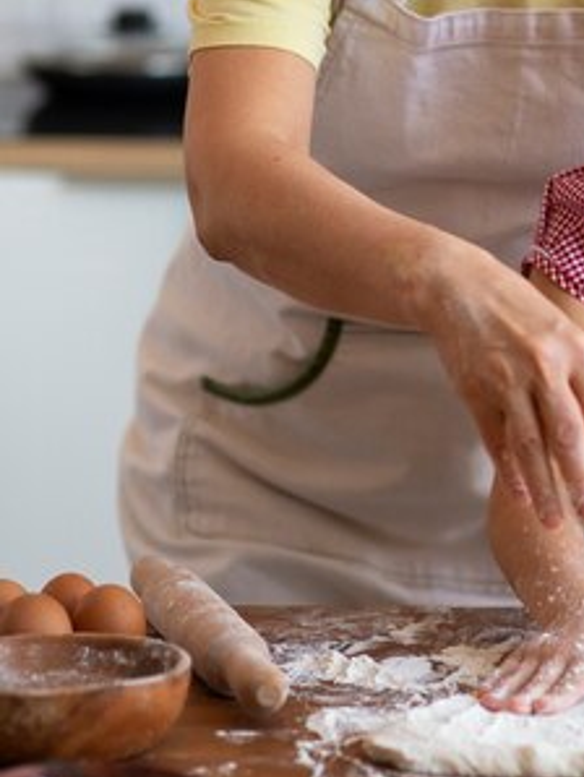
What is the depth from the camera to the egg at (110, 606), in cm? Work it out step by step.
Edges: (73, 614), (145, 614)
Physical size across the view ≈ 4.3 cm
Apparent size = 145 − 73 = 72 px
Focal length ≈ 2540 px
Distance from the camera = focal length × physical size / apparent size = 2540 × 4.3 / 72 = 151.7 cm
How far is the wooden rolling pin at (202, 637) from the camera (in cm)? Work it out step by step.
Edges: (135, 562), (282, 709)
Physical size across the view ≈ 12.1 cm
Apparent size = √((282 − 135)² + (709 − 562)²) = 208 px
Distance from the camera = focal length × physical size / apparent size = 2540 × 12.1 / 208 = 147.8 cm
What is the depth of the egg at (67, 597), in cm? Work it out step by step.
Edges: (50, 579), (83, 601)
Physical size across the view ≈ 2.4 cm
Apparent size = √((83 − 50)² + (601 − 579)²) = 40 px
Distance from the camera = focal length × physical size / apparent size = 2540 × 2.4 / 40 = 152.4 cm
